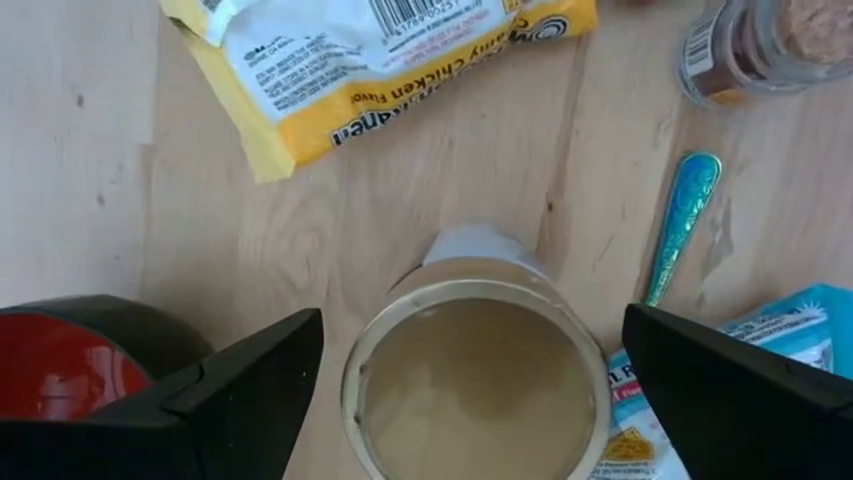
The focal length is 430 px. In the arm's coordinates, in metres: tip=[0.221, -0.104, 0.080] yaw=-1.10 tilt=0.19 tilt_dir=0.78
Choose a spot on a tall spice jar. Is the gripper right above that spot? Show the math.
Tall spice jar: pixel (469, 367)
Going straight down, the gripper lands at: (469, 319)
Offset right in the picture: about -0.001 m
Offset up in the picture: about -0.003 m
Picture right, in the arm's axes = (cos(yaw), sin(yaw)) = (cos(-1.10), sin(-1.10)) = (0.454, -0.891)
Picture up, in the arm's axes = (-sin(yaw), cos(yaw)) = (0.891, 0.454)
Move = offset right * picture right + offset up * picture up = -0.001 * (0.454, -0.891) + (-0.003) * (0.891, 0.454) = (-0.003, 0.000) m
Goal = tip + move = (0.221, -0.104) + (-0.003, 0.000) = (0.218, -0.104) m
Length of the move = sqrt((-0.003)^2 + 0.000^2) = 0.003 m
Lined up (within 0.02 m)? 0.003 < 0.02, so yes
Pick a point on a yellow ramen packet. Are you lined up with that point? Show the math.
Yellow ramen packet: pixel (367, 67)
Going straight down, the gripper lands at: (469, 319)
Offset right in the picture: about -0.034 m
Offset up in the picture: about 0.071 m
Picture right, in the arm's axes = (cos(yaw), sin(yaw)) = (cos(-1.10), sin(-1.10)) = (0.454, -0.891)
Picture up, in the arm's axes = (-sin(yaw), cos(yaw)) = (0.891, 0.454)
Move = offset right * picture right + offset up * picture up = -0.034 * (0.454, -0.891) + 0.071 * (0.891, 0.454) = (0.048, 0.063) m
Goal = tip + move = (0.221, -0.104) + (0.048, 0.063) = (0.269, -0.041) m
Length of the move = sqrt(0.048^2 + 0.063^2) = 0.079 m
Lined up (within 0.02 m)? 0.079 >= 0.02, so no
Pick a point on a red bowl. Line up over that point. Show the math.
Red bowl: pixel (67, 367)
Going straight down, the gripper lands at: (469, 319)
Offset right in the picture: about -0.167 m
Offset up in the picture: about -0.044 m
Picture right, in the arm's axes = (cos(yaw), sin(yaw)) = (cos(-1.10), sin(-1.10)) = (0.454, -0.891)
Picture up, in the arm's axes = (-sin(yaw), cos(yaw)) = (0.891, 0.454)
Move = offset right * picture right + offset up * picture up = -0.167 * (0.454, -0.891) + (-0.044) * (0.891, 0.454) = (-0.115, 0.129) m
Goal = tip + move = (0.221, -0.104) + (-0.115, 0.129) = (0.106, 0.025) m
Length of the move = sqrt((-0.115)^2 + 0.129^2) = 0.173 m
Lined up before the move (within 0.02 m)? 0.173 >= 0.02, so no
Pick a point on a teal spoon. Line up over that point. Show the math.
Teal spoon: pixel (679, 219)
Going straight down, the gripper lands at: (469, 319)
Offset right in the picture: about 0.091 m
Offset up in the picture: about 0.016 m
Picture right, in the arm's axes = (cos(yaw), sin(yaw)) = (cos(-1.10), sin(-1.10)) = (0.454, -0.891)
Picture up, in the arm's axes = (-sin(yaw), cos(yaw)) = (0.891, 0.454)
Move = offset right * picture right + offset up * picture up = 0.091 * (0.454, -0.891) + 0.016 * (0.891, 0.454) = (0.056, -0.074) m
Goal = tip + move = (0.221, -0.104) + (0.056, -0.074) = (0.277, -0.178) m
Length of the move = sqrt(0.056^2 + (-0.074)^2) = 0.093 m
Lined up before the move (within 0.02 m)? 0.093 >= 0.02, so no
